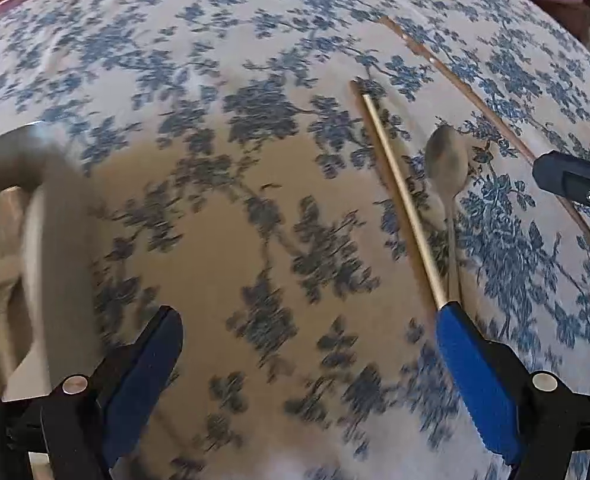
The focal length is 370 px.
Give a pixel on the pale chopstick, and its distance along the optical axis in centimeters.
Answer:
(406, 199), 19.3 centimeters

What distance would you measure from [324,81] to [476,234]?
0.492 feet

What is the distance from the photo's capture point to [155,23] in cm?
29.8

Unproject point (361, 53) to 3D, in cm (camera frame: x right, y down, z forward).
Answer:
(5.3, -15.1, 26.5)

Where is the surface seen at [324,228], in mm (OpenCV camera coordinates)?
(16, -6, 190)

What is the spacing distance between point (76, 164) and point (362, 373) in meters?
0.219

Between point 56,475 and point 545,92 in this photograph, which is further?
point 545,92

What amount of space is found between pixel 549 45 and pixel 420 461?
426 mm

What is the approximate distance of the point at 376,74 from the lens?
252 mm

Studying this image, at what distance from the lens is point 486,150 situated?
0.712ft

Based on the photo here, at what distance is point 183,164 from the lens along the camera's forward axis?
211 millimetres

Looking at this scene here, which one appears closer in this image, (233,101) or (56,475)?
(56,475)

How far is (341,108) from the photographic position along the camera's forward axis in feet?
0.764

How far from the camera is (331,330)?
166 mm

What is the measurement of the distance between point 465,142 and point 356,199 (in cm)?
9.2

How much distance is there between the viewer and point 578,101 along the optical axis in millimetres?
250

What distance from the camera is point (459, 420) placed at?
143 mm
